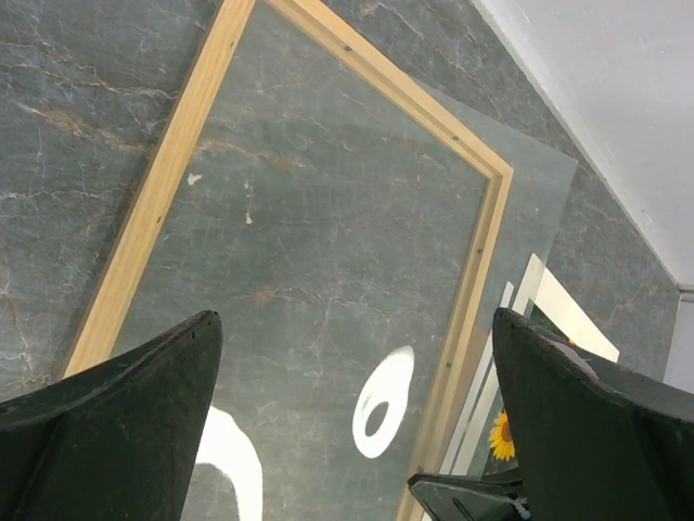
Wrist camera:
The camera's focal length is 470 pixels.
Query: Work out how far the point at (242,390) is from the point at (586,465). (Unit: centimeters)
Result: 29.1 cm
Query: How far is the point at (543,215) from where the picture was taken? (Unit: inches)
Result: 22.7 in
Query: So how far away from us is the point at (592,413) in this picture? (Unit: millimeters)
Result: 83 mm
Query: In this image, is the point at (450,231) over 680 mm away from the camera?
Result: No
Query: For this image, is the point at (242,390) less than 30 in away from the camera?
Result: Yes
